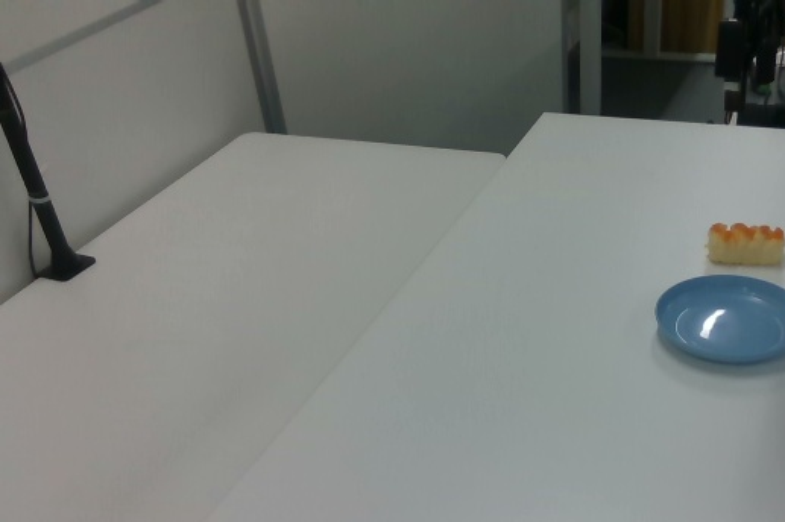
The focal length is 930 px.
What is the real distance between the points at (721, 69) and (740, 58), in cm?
2.2
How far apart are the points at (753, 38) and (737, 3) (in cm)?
4.3
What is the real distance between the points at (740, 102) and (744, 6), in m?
0.099
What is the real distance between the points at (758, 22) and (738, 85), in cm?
6.7
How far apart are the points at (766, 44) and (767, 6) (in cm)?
6.8
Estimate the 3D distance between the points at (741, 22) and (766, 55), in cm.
12.9
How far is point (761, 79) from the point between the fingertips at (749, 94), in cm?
4.4
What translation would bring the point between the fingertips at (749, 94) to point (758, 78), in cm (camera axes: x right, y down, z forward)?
1.9, -2.8, 2.9
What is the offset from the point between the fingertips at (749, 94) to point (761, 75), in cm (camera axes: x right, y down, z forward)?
2.1, -3.0, 2.5
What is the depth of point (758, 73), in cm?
107.9
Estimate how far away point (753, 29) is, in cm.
97.8
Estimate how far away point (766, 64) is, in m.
1.068
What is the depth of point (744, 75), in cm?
98.8
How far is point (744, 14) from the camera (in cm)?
96.8
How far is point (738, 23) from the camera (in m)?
0.949
